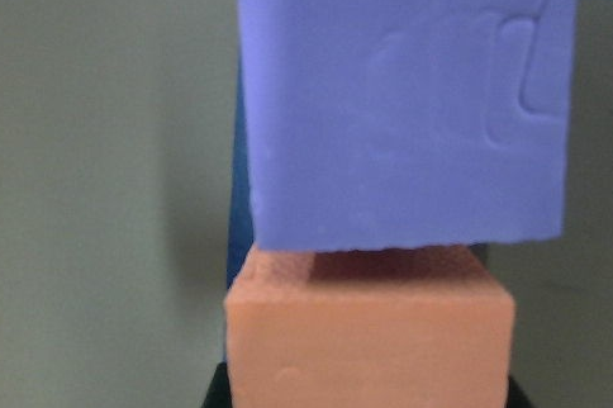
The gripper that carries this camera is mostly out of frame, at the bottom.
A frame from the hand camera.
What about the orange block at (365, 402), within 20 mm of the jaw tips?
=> no
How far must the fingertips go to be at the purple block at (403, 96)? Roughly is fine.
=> 8 cm
